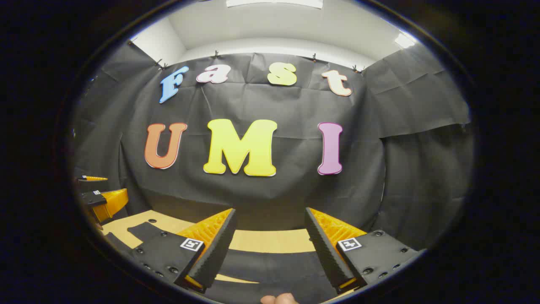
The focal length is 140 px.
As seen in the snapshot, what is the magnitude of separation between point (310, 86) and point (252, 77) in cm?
35.7

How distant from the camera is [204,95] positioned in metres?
0.629

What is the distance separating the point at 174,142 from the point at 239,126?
0.365 meters

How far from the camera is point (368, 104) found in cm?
66.8

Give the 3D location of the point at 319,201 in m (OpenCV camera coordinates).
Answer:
(0.279, 0.217, 0.684)

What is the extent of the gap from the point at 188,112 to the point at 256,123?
1.283 feet

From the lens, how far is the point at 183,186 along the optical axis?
619mm

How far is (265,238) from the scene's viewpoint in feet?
2.029

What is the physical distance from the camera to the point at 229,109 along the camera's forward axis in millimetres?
640

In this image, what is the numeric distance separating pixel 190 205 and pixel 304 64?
4.086 feet

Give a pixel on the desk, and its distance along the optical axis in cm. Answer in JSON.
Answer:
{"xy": [270, 240], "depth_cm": 59.7}

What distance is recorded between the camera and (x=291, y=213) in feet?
2.237

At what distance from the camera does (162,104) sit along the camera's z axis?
0.601 metres

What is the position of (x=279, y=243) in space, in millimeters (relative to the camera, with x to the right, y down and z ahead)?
(59, 429, 570)

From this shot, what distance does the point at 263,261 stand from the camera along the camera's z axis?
408 millimetres
